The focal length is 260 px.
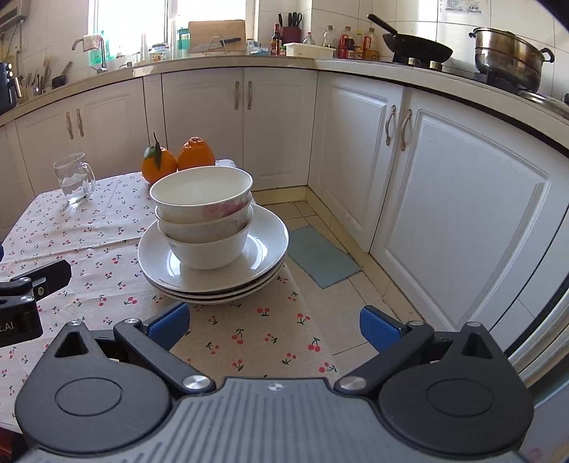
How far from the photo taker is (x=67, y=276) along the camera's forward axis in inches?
5.46

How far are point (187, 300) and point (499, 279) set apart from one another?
2.264ft

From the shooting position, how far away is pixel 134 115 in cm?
98.8

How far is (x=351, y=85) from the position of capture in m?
0.897

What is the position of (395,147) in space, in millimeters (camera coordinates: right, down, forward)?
(396, -322, 772)

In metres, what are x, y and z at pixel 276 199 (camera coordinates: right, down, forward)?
(0.003, -0.260, 1.511)

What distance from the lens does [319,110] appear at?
1.196 m

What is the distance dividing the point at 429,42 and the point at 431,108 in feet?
1.319

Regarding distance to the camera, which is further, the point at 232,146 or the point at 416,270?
the point at 232,146

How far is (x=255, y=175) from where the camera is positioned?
138.3cm

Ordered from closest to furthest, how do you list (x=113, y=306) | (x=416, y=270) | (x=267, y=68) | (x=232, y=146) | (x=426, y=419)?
(x=426, y=419) < (x=113, y=306) < (x=416, y=270) < (x=267, y=68) < (x=232, y=146)

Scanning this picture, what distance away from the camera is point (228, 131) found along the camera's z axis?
1.195 metres

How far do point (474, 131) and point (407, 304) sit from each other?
2.068 feet

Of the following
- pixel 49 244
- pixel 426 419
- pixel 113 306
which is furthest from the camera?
pixel 49 244

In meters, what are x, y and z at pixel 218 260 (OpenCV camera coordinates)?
(-0.061, 0.016, 0.276)

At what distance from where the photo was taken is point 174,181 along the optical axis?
0.290 metres

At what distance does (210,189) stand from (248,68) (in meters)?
1.039

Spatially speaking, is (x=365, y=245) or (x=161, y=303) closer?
(x=161, y=303)

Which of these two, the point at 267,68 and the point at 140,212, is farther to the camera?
the point at 267,68

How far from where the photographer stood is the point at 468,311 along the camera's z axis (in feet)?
1.948

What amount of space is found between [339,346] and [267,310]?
0.657 metres

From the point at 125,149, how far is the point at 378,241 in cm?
121.0

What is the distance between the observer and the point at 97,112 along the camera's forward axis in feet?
2.953
